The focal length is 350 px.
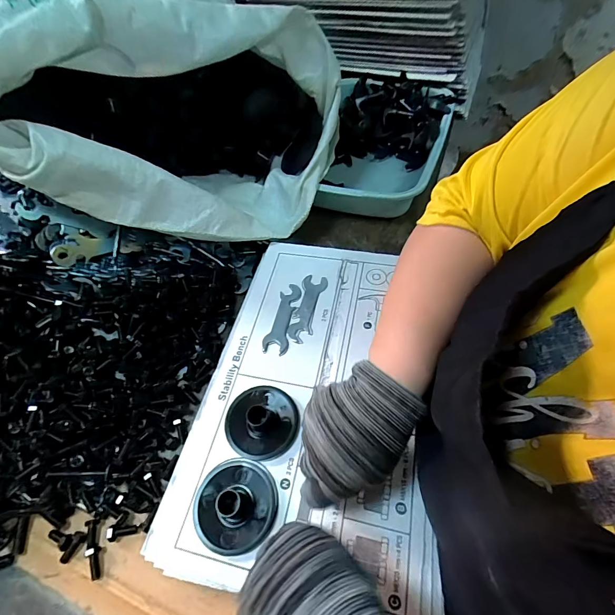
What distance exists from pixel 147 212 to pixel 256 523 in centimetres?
35.1

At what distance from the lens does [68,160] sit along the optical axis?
35.3cm

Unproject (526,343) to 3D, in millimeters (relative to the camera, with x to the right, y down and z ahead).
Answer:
(125, 20, 200)

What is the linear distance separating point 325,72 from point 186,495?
54.7 centimetres

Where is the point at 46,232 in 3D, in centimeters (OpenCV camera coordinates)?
(-31.5, -9.0, 42.4)

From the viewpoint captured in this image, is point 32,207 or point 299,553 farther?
point 32,207

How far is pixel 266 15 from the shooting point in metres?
0.428

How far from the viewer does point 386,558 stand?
0.284 metres

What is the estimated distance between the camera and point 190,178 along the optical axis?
56.8 centimetres

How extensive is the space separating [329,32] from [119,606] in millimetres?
863

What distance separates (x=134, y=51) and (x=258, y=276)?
0.280m

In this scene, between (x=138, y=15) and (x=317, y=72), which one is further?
(x=317, y=72)

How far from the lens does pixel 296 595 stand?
0.194 metres

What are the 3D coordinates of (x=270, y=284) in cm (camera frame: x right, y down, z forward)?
(-4.7, -2.9, 44.8)

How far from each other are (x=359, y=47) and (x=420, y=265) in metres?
0.576

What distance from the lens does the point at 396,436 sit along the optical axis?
0.844 ft

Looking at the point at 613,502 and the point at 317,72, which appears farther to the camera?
the point at 317,72

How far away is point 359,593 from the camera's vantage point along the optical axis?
0.198m

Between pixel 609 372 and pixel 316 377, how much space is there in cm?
25.5

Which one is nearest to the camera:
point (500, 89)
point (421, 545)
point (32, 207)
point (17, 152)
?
point (421, 545)

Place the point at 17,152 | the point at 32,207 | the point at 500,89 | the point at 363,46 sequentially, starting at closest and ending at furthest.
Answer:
1. the point at 17,152
2. the point at 32,207
3. the point at 363,46
4. the point at 500,89

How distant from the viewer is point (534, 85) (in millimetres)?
1151

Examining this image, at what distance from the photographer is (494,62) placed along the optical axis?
43.70 inches
